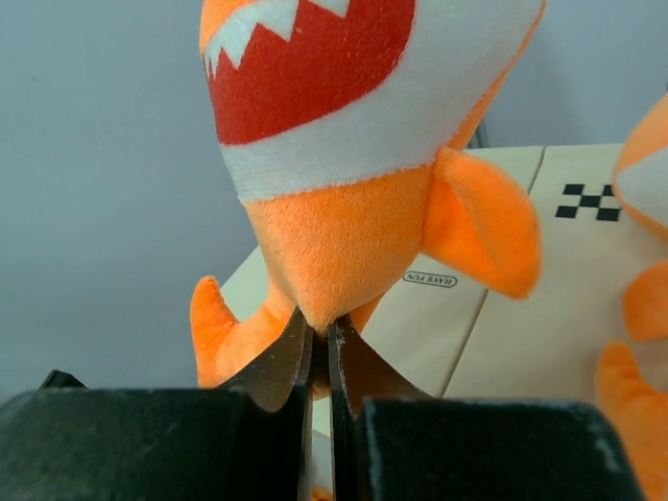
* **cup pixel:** Can't see any cup.
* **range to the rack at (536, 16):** Not found.
